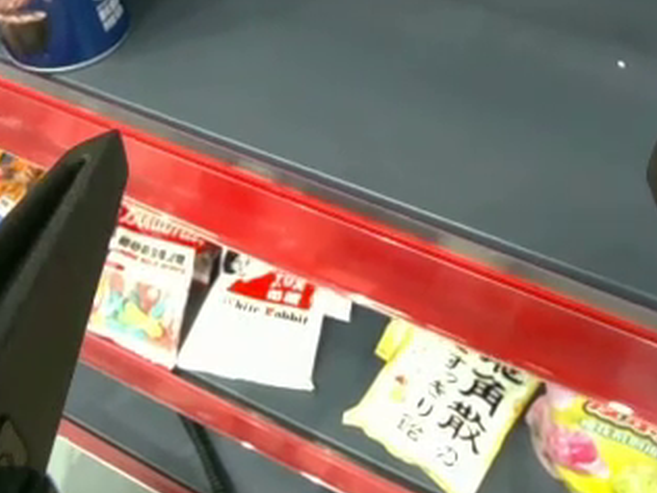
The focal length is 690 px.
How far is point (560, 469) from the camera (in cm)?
58.4
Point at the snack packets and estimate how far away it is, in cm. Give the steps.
Location: (460, 398)
Opposite edges: (379, 371), (502, 444)
Size in pixels = √((502 - 379)² + (444 - 371)²) = 143 px
Physical size ≈ 12.6 cm
Depth = focal length · physical size / size in pixels = 690 · 12.6 / 143 = 60.8 cm
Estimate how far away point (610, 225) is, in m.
0.27
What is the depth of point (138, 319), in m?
0.71
